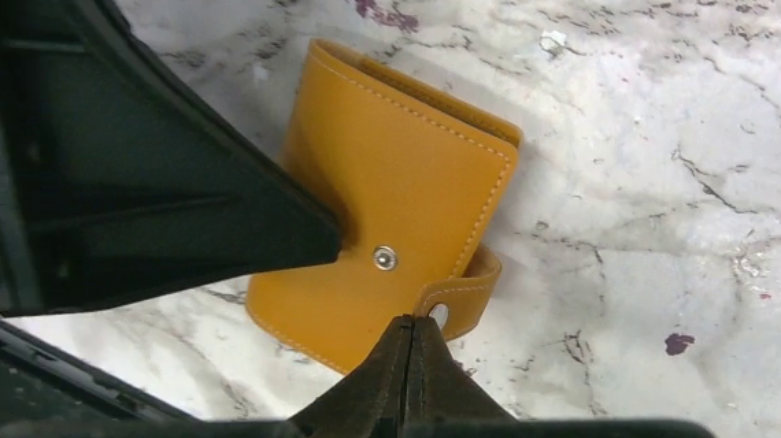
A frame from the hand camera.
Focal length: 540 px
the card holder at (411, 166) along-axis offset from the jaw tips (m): 0.045
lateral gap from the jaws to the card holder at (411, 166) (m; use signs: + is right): -0.002
